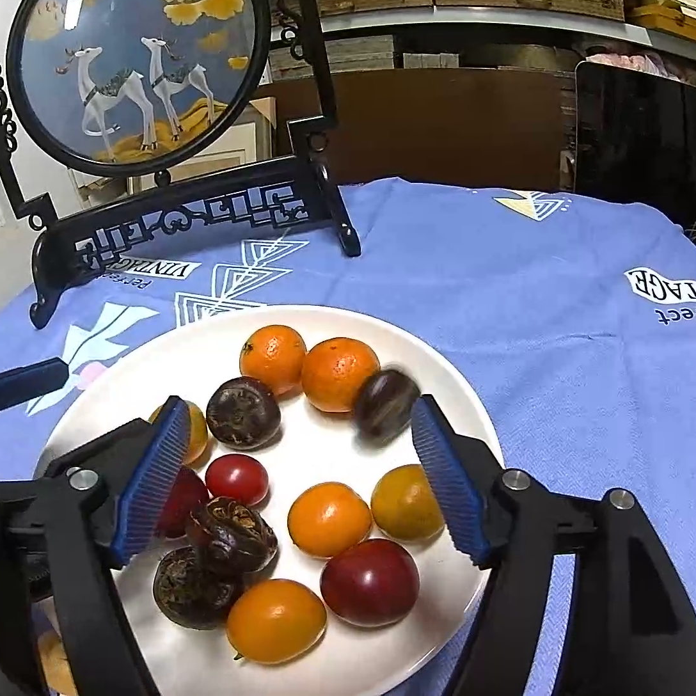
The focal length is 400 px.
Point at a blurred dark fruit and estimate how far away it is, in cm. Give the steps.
Pixel: (386, 399)
Edge pixels: (355, 428), (415, 382)
Size in the image = √((415 − 355)² + (428 − 382)²) = 76 px
Physical size ≈ 3.9 cm
Depth = focal length × physical size ÷ size in the image = 400 × 3.9 ÷ 76 = 20.5 cm
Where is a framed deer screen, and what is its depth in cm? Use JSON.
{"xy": [141, 50], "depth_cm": 32.3}
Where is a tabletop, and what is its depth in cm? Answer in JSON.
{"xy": [588, 312], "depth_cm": 24.8}
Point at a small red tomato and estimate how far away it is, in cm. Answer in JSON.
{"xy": [236, 480], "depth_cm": 17.2}
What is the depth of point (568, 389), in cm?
20.3
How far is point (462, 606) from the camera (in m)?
0.105
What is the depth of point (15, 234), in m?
1.076
